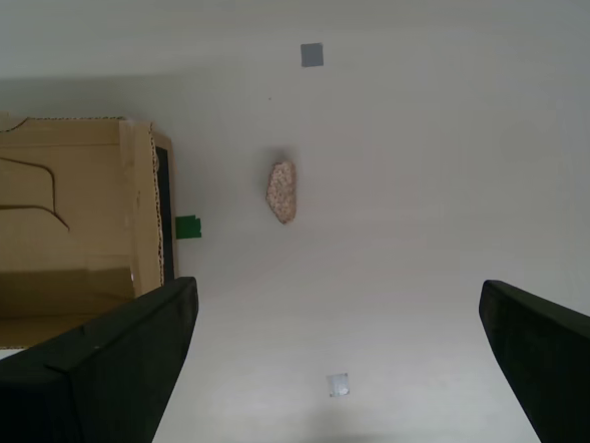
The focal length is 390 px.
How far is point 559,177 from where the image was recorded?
1.427 feet

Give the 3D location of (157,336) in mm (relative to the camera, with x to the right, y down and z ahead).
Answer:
(-29, 25, 85)

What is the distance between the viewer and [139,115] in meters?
0.450

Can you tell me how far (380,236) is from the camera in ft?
1.465

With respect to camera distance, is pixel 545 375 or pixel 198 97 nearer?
pixel 545 375

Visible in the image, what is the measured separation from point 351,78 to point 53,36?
342mm

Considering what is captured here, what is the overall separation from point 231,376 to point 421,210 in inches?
11.56

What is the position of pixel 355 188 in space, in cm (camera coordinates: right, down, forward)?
(6.9, -3.7, 44.5)

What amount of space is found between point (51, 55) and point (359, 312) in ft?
1.506

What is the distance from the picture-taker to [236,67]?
44.5cm

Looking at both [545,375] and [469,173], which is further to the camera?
[469,173]

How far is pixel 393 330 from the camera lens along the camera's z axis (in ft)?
1.479

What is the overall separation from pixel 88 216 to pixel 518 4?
53.7 cm

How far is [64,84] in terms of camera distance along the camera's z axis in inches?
17.83

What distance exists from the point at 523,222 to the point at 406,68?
0.220 m

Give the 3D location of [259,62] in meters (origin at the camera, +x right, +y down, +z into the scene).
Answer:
(-0.039, -0.179, 0.444)

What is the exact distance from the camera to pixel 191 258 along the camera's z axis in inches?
17.96

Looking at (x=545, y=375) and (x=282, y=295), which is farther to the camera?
(x=282, y=295)

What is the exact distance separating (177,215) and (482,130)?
361 millimetres

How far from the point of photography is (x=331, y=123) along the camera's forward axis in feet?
1.454

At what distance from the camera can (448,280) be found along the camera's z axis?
1.462 feet
